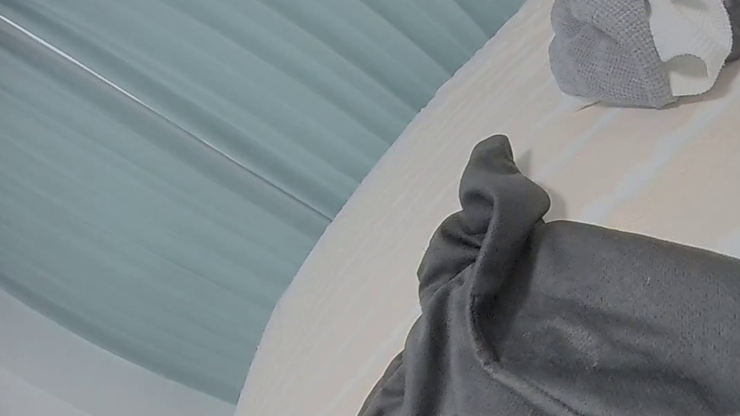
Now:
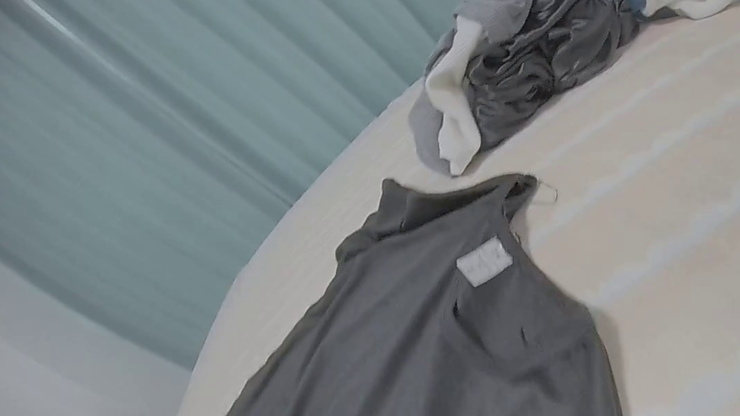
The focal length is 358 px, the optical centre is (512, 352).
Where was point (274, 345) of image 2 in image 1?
[331, 409]
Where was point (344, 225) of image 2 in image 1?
[423, 218]
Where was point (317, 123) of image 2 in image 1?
[353, 127]
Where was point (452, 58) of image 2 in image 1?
out of view
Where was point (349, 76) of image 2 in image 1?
[384, 72]
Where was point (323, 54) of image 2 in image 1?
[353, 49]
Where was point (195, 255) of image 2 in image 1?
[231, 283]
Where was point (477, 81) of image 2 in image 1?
out of view
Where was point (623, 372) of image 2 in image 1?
out of view
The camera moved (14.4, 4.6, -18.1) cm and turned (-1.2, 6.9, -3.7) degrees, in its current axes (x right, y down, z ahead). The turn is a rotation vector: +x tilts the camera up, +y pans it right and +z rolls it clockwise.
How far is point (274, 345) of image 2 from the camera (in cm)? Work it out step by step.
In image 1: (331, 409)
Lens distortion: too large to triangulate
Depth by eye: about 47.9 cm
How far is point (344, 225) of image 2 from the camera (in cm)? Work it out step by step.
In image 1: (423, 218)
Lens distortion: too large to triangulate
Depth by eye: about 53.2 cm
